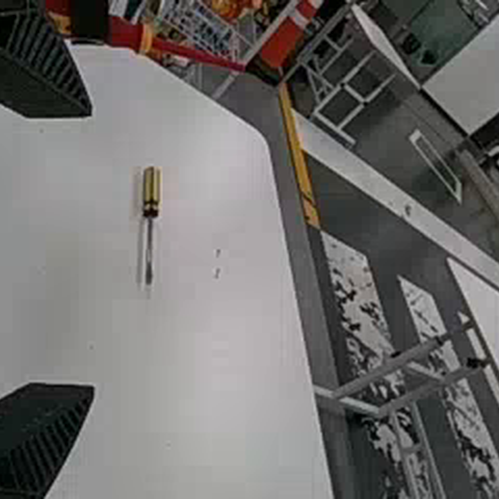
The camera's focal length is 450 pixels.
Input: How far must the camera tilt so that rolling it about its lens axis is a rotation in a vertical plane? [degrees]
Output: 33
